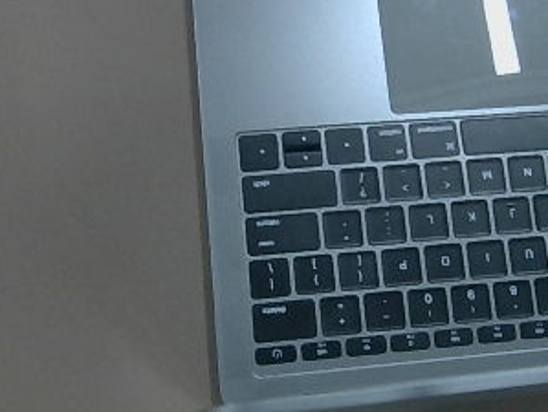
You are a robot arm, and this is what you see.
Operator: Determine whether the point at (525, 169) is located at a distance greater than 17 centimetres from the camera.
[1] Yes [2] No
Robot: 1
Operator: What depth does the camera see the point at (242, 116) at?
[1] 17.5 centimetres [2] 37.9 centimetres
Robot: 2
Operator: If I'm looking through this camera, how far away is the point at (497, 193)?
[1] 69.8 centimetres [2] 130.7 centimetres [3] 37.3 centimetres
Robot: 3
